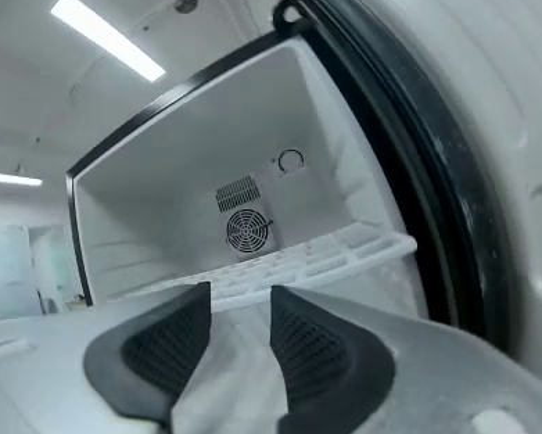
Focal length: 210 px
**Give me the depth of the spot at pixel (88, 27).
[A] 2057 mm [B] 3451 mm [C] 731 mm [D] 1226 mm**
C

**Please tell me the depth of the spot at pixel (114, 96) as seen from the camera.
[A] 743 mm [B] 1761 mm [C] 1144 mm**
B

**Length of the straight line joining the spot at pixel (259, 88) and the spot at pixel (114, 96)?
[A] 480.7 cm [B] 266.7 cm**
B

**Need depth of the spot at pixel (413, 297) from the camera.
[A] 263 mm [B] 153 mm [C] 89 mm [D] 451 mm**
B

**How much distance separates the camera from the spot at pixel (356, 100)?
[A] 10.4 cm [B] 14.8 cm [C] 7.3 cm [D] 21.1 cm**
B

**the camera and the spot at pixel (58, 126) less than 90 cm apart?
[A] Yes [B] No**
B

